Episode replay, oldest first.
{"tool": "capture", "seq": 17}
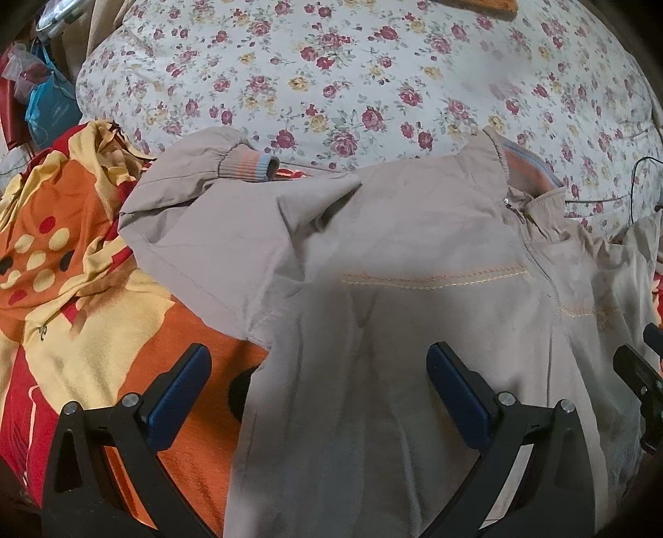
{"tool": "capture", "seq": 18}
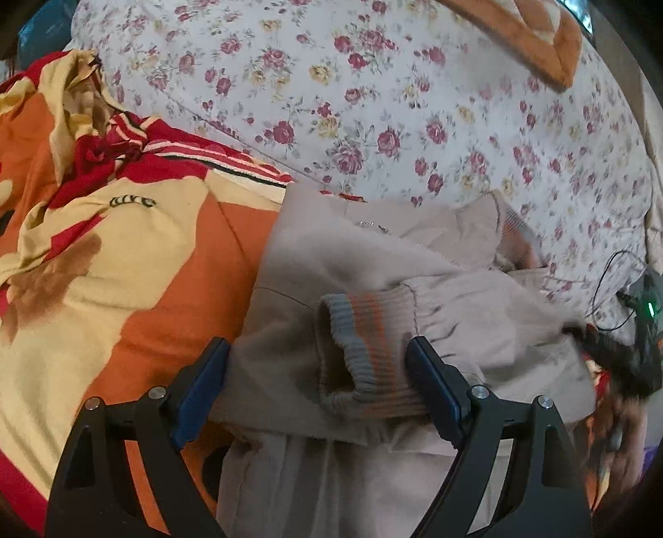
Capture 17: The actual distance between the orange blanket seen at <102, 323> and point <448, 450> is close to 240 millimeters.
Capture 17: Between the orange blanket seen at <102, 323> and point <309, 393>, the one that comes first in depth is point <309, 393>.
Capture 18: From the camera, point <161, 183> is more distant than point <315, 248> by 38 millimeters.
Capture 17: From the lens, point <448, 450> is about 86 millimeters away.
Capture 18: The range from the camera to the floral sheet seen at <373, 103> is 223 millimeters.
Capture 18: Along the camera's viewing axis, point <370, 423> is 100 millimeters out.
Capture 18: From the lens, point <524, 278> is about 243 millimeters away.
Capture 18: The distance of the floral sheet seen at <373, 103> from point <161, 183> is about 226 millimeters.
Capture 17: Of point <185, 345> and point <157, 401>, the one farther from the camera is point <185, 345>.
